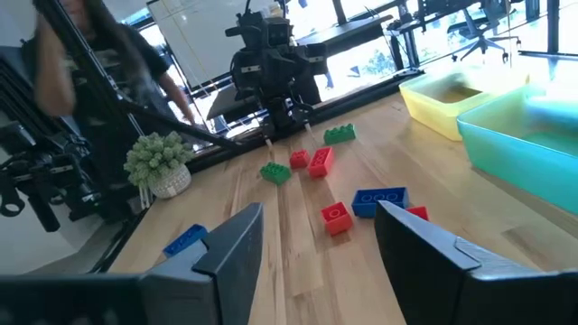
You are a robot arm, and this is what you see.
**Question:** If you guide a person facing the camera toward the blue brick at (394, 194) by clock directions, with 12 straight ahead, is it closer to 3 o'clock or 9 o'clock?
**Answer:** 9 o'clock.

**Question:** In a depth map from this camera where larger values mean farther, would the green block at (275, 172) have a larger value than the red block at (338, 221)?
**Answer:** Yes.

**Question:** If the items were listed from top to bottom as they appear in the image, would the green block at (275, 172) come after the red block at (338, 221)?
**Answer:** No.

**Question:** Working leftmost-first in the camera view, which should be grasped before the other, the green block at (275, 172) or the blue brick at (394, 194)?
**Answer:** The green block.

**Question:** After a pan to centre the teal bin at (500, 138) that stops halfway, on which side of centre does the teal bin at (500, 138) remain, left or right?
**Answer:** Right.

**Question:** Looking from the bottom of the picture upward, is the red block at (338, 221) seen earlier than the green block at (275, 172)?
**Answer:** Yes.

